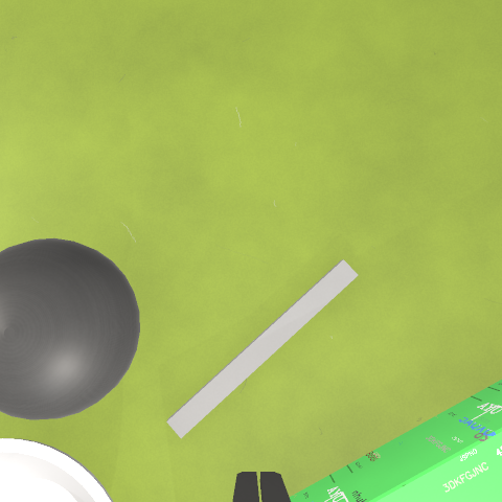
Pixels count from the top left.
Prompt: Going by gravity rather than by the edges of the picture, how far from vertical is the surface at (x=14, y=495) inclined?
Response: 90 degrees

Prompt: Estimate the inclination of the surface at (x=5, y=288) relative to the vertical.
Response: 67 degrees

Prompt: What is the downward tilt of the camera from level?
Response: 84 degrees

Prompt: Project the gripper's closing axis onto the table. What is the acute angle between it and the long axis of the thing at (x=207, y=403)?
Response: 42 degrees

